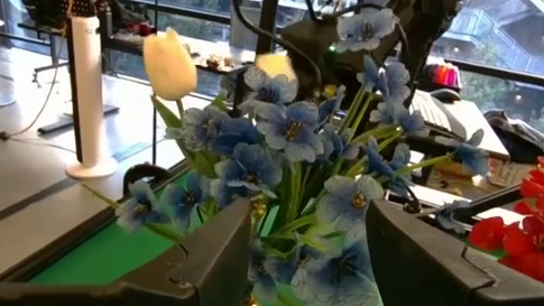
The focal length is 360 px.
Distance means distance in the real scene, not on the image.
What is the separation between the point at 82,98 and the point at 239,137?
2405 millimetres

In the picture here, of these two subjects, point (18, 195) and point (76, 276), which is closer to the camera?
point (76, 276)

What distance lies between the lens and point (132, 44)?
7.505ft

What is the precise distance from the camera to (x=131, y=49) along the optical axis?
2272 millimetres

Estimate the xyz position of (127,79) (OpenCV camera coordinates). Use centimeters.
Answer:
(-158.7, -81.2, 399.5)

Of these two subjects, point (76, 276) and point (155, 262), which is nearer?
point (155, 262)

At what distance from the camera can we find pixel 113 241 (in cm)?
54.2

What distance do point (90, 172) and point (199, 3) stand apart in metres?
1.972

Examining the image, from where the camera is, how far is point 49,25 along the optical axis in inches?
91.29

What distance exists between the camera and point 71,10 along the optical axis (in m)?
2.181

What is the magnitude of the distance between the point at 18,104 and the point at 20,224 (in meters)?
1.895

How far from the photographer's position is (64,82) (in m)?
3.797

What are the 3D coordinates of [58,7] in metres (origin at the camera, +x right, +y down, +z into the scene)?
(-1.317, -0.901, 2.243)

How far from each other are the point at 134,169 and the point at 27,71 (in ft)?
13.649

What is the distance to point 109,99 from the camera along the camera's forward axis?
3778 mm

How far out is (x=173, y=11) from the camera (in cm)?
364.4

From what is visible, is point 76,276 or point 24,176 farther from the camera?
point 24,176

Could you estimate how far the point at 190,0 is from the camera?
3.551 m

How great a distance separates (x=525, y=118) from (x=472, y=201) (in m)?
3.240

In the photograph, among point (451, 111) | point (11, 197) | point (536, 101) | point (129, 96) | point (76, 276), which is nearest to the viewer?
point (76, 276)

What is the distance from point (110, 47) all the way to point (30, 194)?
101.0 cm

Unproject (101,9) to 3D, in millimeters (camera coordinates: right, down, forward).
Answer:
(-1050, -884, 2237)

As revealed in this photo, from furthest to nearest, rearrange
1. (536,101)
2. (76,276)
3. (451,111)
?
(536,101)
(451,111)
(76,276)
